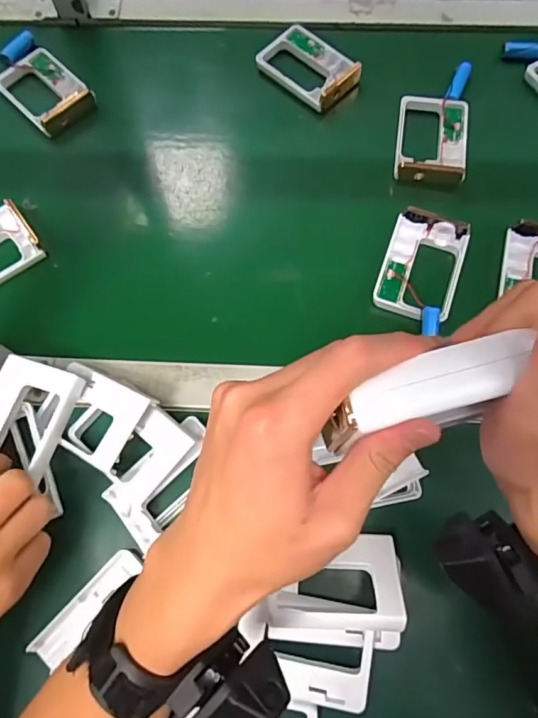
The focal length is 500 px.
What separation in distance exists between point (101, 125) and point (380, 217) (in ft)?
1.04

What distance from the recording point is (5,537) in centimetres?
31.6

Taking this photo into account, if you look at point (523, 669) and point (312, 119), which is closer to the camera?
point (523, 669)

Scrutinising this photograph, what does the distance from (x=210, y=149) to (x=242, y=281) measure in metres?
0.16

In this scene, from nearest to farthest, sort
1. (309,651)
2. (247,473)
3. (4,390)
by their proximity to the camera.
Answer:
(247,473)
(309,651)
(4,390)

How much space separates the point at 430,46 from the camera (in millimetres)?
543

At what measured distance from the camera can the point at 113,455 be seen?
0.37 metres

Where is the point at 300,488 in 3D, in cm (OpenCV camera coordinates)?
(1.2, 4.7, 18.1)

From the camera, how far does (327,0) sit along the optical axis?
579mm

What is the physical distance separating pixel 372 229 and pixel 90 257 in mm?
275

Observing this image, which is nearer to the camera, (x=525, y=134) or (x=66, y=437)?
(x=66, y=437)

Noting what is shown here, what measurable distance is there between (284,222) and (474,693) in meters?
0.42

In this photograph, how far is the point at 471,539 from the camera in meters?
0.26

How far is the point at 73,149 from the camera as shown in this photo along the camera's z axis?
0.54m

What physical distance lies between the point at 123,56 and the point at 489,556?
2.001 feet

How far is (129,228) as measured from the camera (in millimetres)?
485

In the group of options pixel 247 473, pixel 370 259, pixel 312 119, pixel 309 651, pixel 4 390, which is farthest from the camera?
pixel 312 119

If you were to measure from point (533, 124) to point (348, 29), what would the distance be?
0.23 metres

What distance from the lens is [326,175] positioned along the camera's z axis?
0.52 meters

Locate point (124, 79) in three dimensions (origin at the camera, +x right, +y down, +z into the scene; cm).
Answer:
(-16.1, -31.2, 55.6)

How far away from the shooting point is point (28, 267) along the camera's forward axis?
18.48 inches

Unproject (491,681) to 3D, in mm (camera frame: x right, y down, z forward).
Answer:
(153, 222, 345)

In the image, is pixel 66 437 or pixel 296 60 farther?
pixel 296 60
